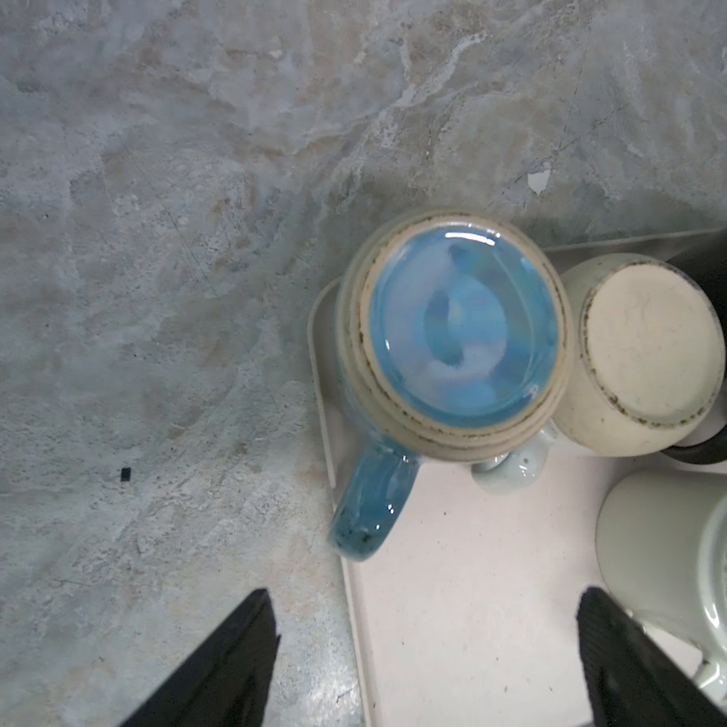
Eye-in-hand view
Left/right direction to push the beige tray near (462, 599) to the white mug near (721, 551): right.
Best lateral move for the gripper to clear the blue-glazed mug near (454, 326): left.
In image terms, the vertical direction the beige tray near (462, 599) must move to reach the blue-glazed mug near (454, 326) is up.
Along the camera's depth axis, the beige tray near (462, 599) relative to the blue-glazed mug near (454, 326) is farther.
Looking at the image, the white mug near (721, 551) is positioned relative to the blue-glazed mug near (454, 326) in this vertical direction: down.
